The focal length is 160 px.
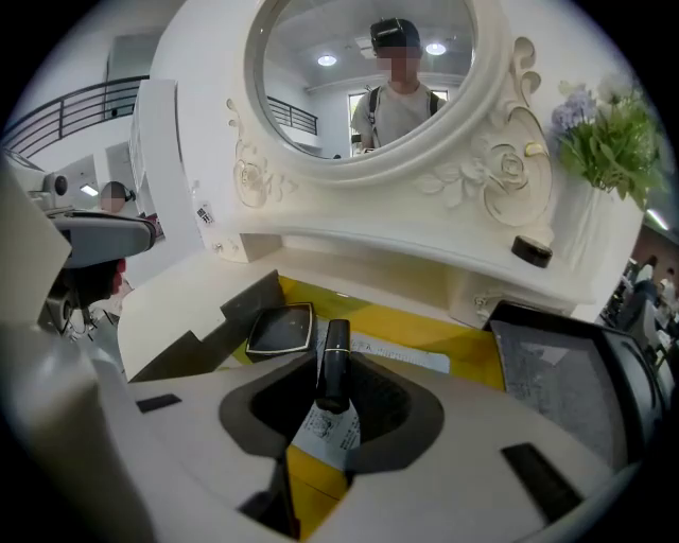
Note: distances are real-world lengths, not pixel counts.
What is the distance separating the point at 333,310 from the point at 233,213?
458mm

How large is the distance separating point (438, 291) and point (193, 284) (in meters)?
0.463

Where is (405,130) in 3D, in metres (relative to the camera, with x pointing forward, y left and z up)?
(0.190, -0.112, 0.226)

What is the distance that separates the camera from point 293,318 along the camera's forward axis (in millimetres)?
157

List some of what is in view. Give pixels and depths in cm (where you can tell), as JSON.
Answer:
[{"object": "square black compact", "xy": [281, 330], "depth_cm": 14.5}, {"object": "mirror", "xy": [361, 75]}, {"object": "white paper slip", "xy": [408, 355], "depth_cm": 13.0}, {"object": "tube", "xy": [336, 366], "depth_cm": 10.1}, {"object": "open yellow box", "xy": [446, 340], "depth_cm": 11.6}]

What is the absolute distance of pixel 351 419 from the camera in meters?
0.090

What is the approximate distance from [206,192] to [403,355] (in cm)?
61.4

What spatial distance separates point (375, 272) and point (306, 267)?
0.420 feet

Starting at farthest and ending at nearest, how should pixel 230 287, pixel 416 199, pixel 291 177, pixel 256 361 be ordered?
pixel 291 177 > pixel 230 287 > pixel 416 199 > pixel 256 361

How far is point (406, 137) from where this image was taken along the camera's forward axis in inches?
6.78

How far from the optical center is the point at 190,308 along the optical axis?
21.6 cm

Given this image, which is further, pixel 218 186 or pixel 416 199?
pixel 218 186

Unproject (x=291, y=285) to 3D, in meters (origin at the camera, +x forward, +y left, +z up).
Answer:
(0.186, 0.052, -0.014)

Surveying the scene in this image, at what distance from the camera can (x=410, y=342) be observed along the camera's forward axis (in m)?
0.135

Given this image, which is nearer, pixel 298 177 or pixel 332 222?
pixel 332 222

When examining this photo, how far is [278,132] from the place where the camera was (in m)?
0.271

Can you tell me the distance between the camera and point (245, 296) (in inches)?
6.15

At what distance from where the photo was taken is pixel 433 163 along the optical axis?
17.8 cm
